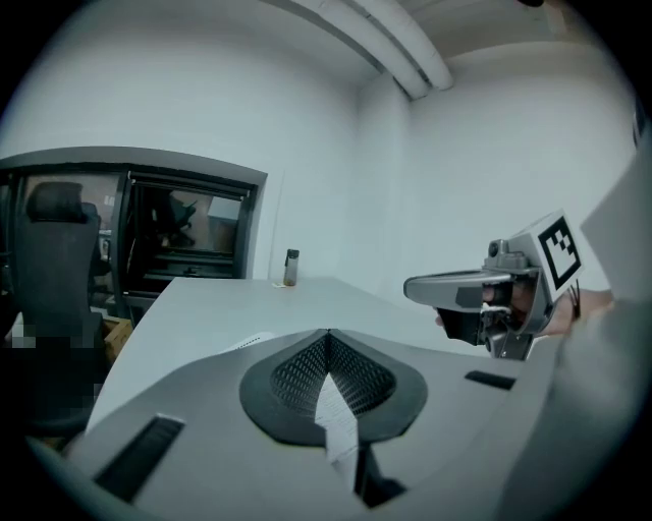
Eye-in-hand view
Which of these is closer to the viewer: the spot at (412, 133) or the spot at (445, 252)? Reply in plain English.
the spot at (445, 252)

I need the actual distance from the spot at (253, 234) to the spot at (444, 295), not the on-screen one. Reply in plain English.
Just about 37.5 in.

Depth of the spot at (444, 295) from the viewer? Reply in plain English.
Roughly 4.7 in from the viewpoint.

